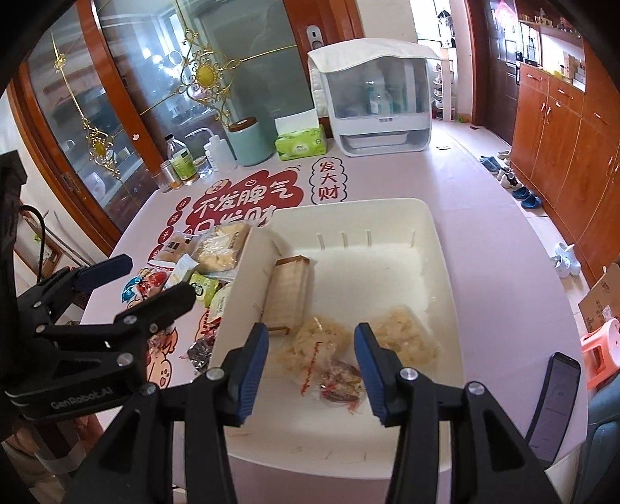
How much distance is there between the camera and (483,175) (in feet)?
1.367

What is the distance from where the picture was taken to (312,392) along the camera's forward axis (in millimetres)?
232

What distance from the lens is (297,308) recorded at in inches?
12.31

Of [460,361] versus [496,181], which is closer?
[460,361]

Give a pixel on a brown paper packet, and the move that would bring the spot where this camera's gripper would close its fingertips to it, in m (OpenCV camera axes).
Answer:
(288, 294), offset (-0.032, 0.002, 0.198)

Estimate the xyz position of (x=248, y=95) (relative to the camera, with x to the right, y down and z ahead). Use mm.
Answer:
(-194, -534, 579)

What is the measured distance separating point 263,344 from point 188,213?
0.600m

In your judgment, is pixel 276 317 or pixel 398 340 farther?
pixel 276 317

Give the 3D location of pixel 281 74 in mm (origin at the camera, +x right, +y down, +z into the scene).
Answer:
(-87, -570, 528)

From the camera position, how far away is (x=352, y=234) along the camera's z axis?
35.1 centimetres

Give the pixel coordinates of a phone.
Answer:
(555, 403)

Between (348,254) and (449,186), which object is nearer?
(348,254)

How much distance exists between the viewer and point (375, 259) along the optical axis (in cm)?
34.8

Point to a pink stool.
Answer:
(604, 349)

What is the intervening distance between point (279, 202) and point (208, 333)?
0.309 meters

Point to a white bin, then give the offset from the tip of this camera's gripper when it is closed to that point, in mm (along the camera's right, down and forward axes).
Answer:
(348, 204), offset (51, -121, 182)

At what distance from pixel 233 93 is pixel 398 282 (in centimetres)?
71.6

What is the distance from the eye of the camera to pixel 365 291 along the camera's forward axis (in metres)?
0.321

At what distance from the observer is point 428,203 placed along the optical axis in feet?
1.313

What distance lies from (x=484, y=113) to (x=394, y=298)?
3.267 metres

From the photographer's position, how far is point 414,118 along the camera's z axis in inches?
17.08
